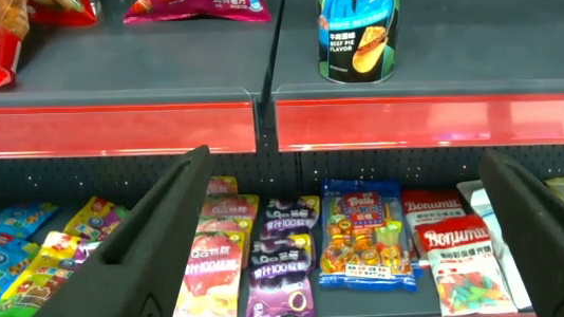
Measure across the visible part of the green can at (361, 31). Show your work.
True size ≈ 5.8 cm
Endpoints: (318, 31), (396, 31)
Size in the image = 396 - 318 = 78 px
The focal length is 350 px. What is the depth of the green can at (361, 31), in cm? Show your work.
Distance = focal length · true size / size in the image = 350 · 5.8 / 78 = 26.0 cm
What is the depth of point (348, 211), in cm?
64.3
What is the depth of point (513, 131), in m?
0.27
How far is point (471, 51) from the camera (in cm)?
32.4
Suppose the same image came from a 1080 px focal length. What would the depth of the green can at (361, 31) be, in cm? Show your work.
Distance = focal length · true size / size in the image = 1080 · 5.8 / 78 = 80.3 cm
